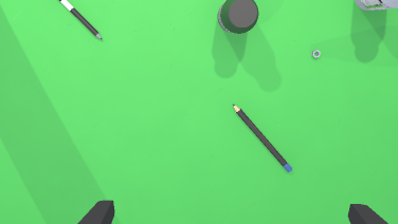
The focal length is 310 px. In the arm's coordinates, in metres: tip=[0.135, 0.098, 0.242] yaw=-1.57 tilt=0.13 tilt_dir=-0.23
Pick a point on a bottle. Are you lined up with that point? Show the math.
Bottle: pixel (238, 14)
Spot straight below the gripper: (207, 81)
Offset right in the image ≈ 0.031 m
Offset up in the image ≈ 0.088 m
Image right, in the arm's axes = (cos(yaw), sin(yaw)) = (cos(-1.57), sin(-1.57)) = (0.001, -1.000)
Image up, in the arm's axes = (-sin(yaw), cos(yaw)) = (1.000, 0.001)
Move = offset right × image right + offset up × image up = 0.031 × (0.001, -1.000) + 0.088 × (1.000, 0.001) = (0.088, -0.031) m
New position = tip + move = (0.135, 0.098) + (0.088, -0.031) = (0.223, 0.067) m
Length of the move = √(0.088² + (-0.031)²) = 0.093 m
Lined up (within 0.02 m)? 0.093 ≥ 0.02, so no
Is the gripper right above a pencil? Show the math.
Pencil: pixel (262, 139)
Spot straight below the gripper: (207, 81)
Offset right in the image ≈ 0.082 m
Offset up in the image ≈ -0.084 m
Image right, in the arm's axes = (cos(yaw), sin(yaw)) = (cos(-1.57), sin(-1.57)) = (0.001, -1.000)
Image up, in the arm's axes = (-sin(yaw), cos(yaw)) = (1.000, 0.001)
Move = offset right × image right + offset up × image up = 0.082 × (0.001, -1.000) + (-0.084) × (1.000, 0.001) = (-0.084, -0.082) m
New position = tip + move = (0.135, 0.098) + (-0.084, -0.082) = (0.051, 0.016) m
Length of the move = √((-0.084)² + (-0.082)²) = 0.117 m
Lined up (within 0.02 m)? 0.117 ≥ 0.02, so no
